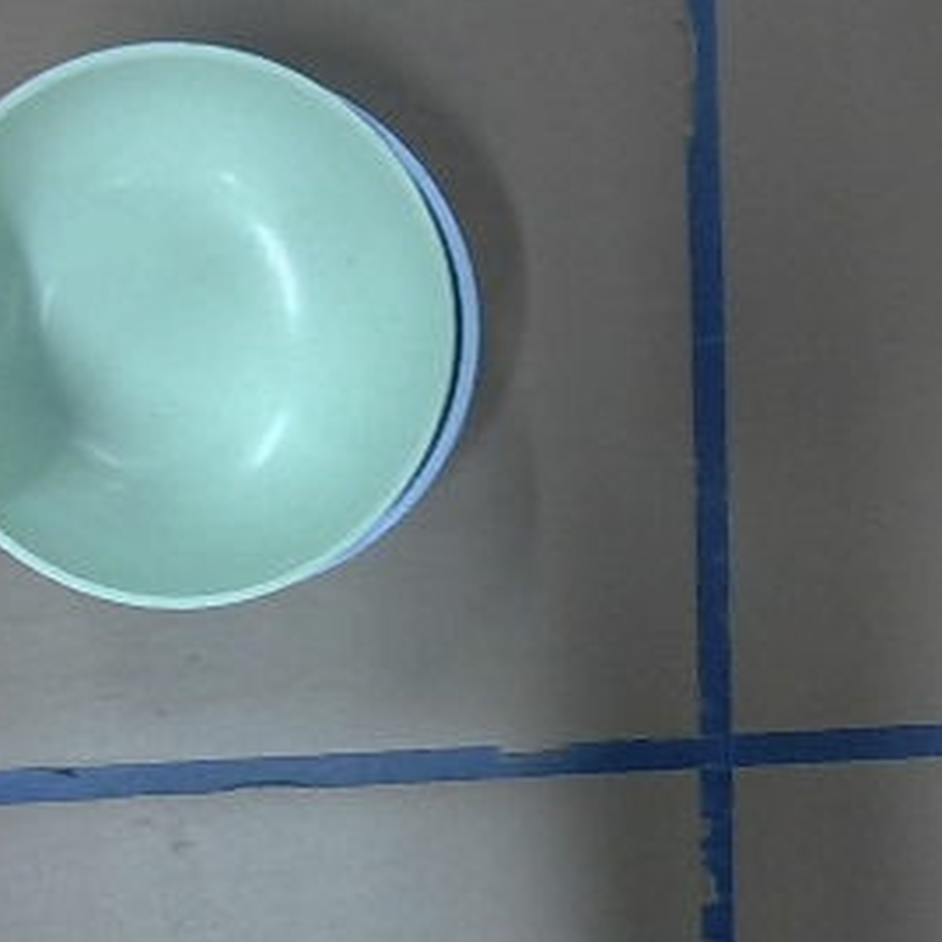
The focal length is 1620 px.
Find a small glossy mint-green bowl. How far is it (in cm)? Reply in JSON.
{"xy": [176, 302], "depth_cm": 45.0}
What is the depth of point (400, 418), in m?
0.434
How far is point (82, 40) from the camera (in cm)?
45.7
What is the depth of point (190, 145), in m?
0.424
